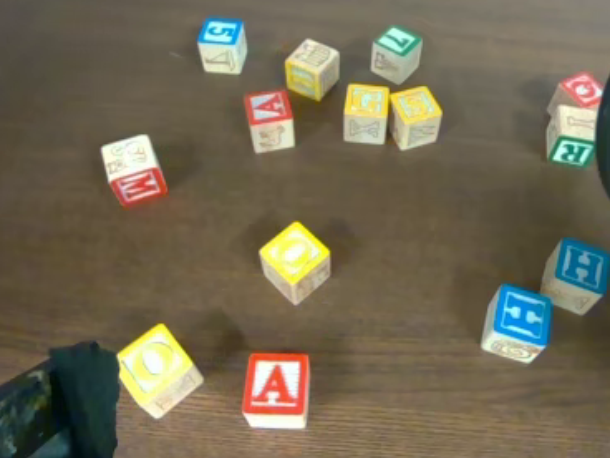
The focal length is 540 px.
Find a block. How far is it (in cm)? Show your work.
Position in the image: (161, 377)
Edges: (134, 341), (179, 402)
Size in pixels = √((179 − 134)² + (402 − 341)²) = 76 px
Actual size ≈ 4.1 cm
Distance = focal length × actual size / size in pixels = 540 × 4.1 / 76 = 29.1 cm
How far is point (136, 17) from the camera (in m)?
0.481
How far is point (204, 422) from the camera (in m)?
0.285
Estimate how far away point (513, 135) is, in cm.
42.3
